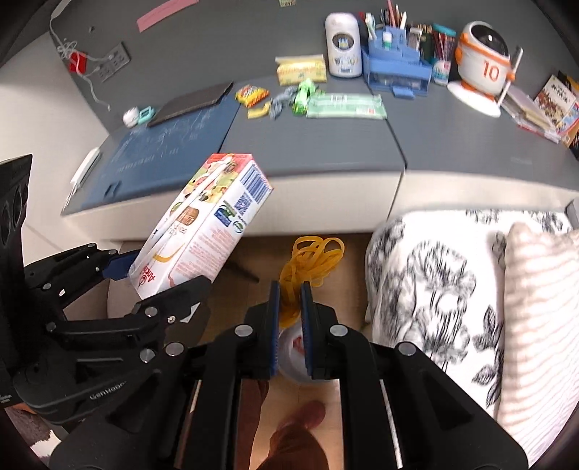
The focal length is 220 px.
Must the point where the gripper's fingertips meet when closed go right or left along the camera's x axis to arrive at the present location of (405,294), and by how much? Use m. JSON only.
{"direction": "right", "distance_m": 0.182}

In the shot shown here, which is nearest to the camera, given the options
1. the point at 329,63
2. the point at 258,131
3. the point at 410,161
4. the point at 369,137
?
the point at 410,161

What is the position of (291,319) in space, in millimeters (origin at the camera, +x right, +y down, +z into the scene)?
(1, 53, 128)

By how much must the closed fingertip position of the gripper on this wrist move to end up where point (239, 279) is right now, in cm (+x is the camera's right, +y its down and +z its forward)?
(-24.5, 19.2, 92.0)

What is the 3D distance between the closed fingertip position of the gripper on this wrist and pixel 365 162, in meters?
0.25

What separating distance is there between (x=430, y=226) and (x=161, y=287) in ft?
1.31

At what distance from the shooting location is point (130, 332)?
0.242ft

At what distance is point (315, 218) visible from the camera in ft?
1.40

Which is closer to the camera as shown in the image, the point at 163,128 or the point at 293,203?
the point at 293,203

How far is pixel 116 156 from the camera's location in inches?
18.96

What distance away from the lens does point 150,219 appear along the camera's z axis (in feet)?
1.51

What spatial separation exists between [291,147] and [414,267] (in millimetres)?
278

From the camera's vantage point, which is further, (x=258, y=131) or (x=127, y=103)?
(x=127, y=103)

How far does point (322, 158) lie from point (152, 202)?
34.3cm

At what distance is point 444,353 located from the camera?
0.756ft

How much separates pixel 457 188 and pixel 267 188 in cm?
34.5

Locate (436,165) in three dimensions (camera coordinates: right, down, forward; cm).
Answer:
(22.8, -10.4, 27.8)

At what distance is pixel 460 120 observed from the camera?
1.067 ft

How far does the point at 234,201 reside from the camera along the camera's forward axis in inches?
5.41

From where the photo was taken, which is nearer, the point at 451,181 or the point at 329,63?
the point at 451,181

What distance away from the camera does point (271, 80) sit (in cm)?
50.7

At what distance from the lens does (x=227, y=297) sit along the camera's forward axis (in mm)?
1012

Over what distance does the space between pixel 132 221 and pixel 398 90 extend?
72.4 cm

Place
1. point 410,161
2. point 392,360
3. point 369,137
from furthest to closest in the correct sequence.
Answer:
1. point 369,137
2. point 410,161
3. point 392,360

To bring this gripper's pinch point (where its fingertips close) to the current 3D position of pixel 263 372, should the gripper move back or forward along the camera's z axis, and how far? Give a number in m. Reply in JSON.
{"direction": "back", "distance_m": 0.068}

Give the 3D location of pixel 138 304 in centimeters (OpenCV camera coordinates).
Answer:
(-7.8, 3.8, 9.1)

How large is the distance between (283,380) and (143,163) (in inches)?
35.99
